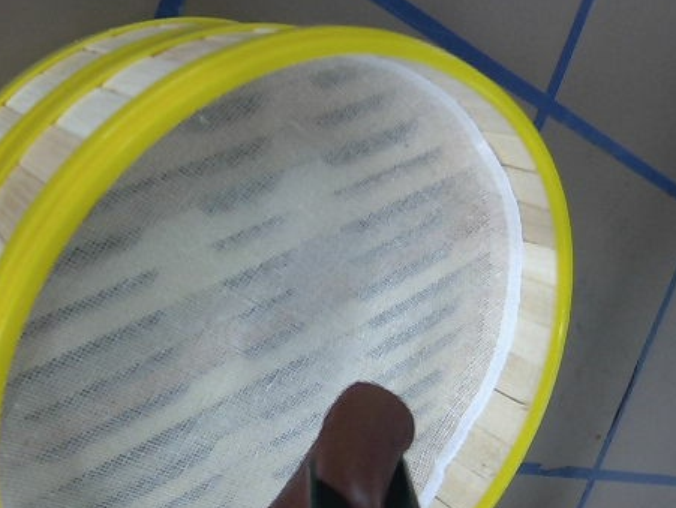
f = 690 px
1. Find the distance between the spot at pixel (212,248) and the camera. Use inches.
Estimated at 8.7 inches.
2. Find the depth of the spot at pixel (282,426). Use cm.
Roughly 26.0 centimeters from the viewpoint.
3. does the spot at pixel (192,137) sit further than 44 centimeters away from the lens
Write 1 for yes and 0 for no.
0
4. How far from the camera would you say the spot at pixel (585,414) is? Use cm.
Estimated at 55.6 centimeters.
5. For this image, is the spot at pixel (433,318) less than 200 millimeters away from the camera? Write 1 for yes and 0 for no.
0
